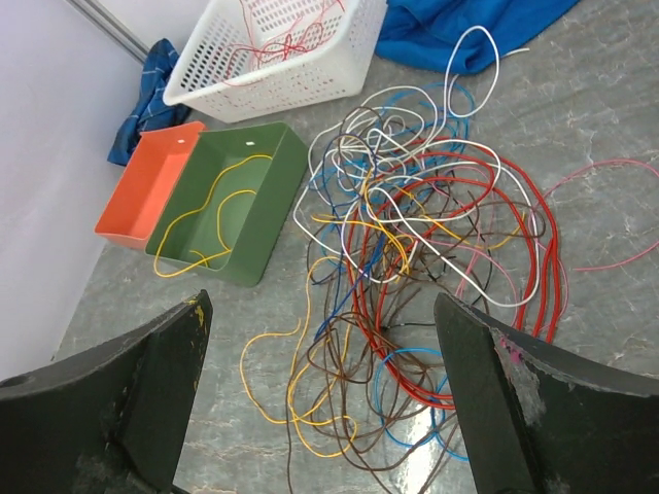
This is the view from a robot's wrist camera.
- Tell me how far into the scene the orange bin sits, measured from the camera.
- 72.2cm.
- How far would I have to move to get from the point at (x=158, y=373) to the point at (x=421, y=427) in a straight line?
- 27.2cm.
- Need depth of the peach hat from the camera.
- There isn't a peach hat in this view.
